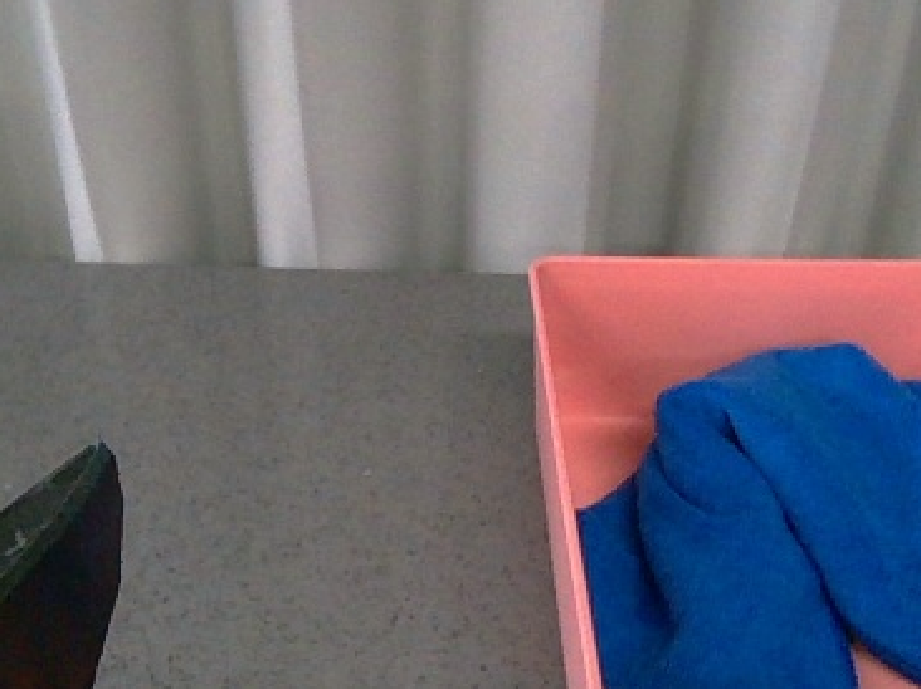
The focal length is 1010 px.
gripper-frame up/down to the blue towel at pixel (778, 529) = Down 24.5 centimetres
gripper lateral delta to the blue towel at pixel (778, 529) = Right 13.6 centimetres
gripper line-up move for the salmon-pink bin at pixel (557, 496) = Right 4.0 centimetres, down 22.2 centimetres
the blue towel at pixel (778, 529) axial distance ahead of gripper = 23.3 centimetres
